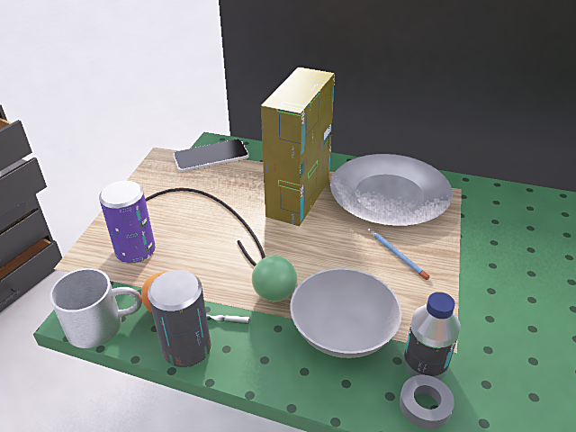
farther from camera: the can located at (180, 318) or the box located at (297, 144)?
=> The box is farther.
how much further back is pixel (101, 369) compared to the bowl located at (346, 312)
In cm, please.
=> 88.5 centimeters behind.
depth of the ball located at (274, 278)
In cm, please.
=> It's about 74.8 centimeters away.
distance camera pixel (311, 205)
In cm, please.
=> That's 95.7 centimeters.
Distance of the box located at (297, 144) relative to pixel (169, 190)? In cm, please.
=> That's roughly 30.0 centimeters.
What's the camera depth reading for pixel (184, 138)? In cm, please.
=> About 270.7 centimeters from the camera.
